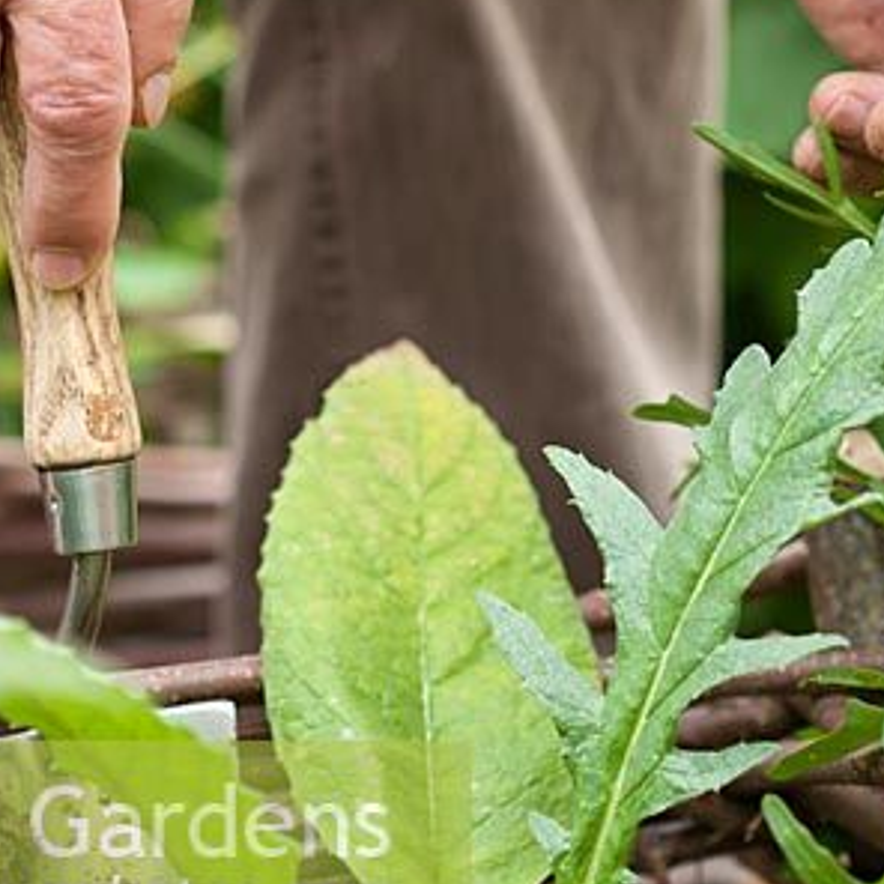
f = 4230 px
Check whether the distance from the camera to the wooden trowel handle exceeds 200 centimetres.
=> No.
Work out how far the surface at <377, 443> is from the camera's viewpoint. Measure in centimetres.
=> 102.3
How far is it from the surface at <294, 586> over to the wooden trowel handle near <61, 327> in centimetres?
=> 8.4
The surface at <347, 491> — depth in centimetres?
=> 101.6
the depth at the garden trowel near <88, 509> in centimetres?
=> 101.5
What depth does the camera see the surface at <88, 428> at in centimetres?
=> 100.5
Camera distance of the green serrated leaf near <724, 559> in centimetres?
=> 92.7
